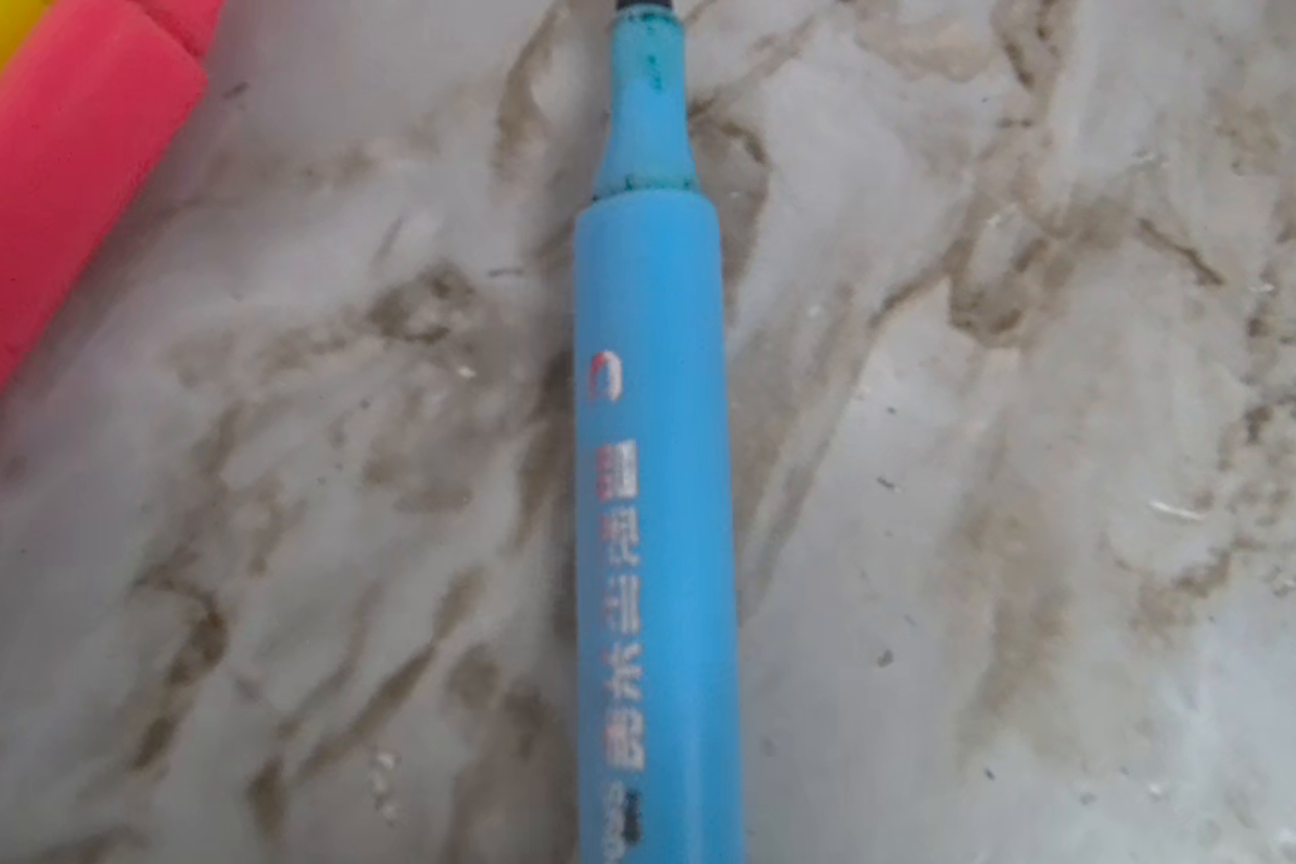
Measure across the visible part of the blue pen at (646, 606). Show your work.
True span ~ 1.4 cm
Opposite edges: (579, 609), (735, 603)
Span in pixels = sqrt((735 - 579)**2 + (609 - 603)**2) = 156 px
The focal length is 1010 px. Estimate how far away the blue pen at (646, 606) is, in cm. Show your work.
Depth = focal length * true span / span in pixels = 1010 * 1.4 / 156 = 9.1 cm
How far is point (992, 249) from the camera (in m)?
0.111
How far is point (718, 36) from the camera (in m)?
0.113
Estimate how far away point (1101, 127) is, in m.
0.113
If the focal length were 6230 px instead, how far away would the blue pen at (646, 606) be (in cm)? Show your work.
Depth = focal length * true span / span in pixels = 6230 * 1.4 / 156 = 55.9 cm
